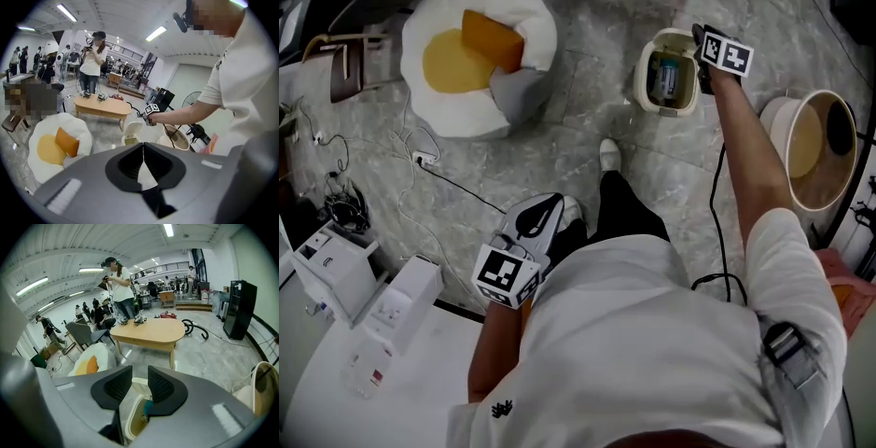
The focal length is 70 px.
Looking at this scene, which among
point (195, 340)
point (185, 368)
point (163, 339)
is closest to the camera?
point (163, 339)

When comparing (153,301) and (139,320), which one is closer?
(139,320)

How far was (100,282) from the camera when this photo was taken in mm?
3778

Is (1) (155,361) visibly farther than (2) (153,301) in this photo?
No

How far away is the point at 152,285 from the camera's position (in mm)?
3103

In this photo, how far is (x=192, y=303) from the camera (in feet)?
6.951

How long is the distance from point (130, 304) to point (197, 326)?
147.3cm

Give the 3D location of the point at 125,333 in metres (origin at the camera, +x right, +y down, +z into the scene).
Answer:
(-0.155, -0.028, 0.771)

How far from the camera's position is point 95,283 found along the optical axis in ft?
11.616

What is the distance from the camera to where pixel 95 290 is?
176.81 inches

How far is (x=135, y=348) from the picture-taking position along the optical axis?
3.936 feet

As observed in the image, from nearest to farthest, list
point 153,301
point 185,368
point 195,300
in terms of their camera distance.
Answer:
1. point 185,368
2. point 195,300
3. point 153,301

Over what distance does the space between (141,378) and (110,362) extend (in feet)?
1.371

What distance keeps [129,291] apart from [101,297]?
582.8 cm

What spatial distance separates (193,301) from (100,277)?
18.005 feet

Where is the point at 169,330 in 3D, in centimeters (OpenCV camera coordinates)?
(29.3, -5.8, 62.6)

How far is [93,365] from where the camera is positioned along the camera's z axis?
2.027ft

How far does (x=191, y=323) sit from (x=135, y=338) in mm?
1083

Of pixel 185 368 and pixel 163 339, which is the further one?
pixel 185 368

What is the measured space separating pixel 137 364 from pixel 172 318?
781 millimetres

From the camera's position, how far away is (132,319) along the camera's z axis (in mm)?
1129

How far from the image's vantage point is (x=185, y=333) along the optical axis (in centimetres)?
110.2

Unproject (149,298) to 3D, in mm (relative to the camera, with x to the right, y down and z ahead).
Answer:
(566, -1985, 3239)
